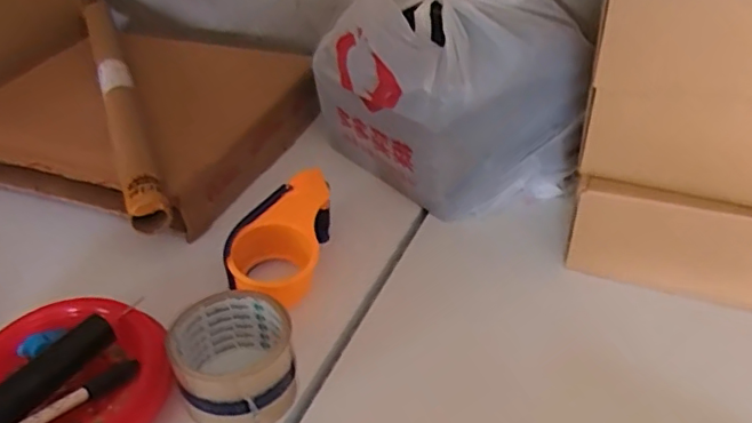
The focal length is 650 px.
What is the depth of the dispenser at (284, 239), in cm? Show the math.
Edge pixels: (311, 168), (260, 292)
Physical size ≈ 12.2 cm
Apparent size = √((311 − 260)² + (292 − 168)²) = 134 px
Distance from the camera = focal length × physical size / apparent size = 650 × 12.2 / 134 = 59.2 cm
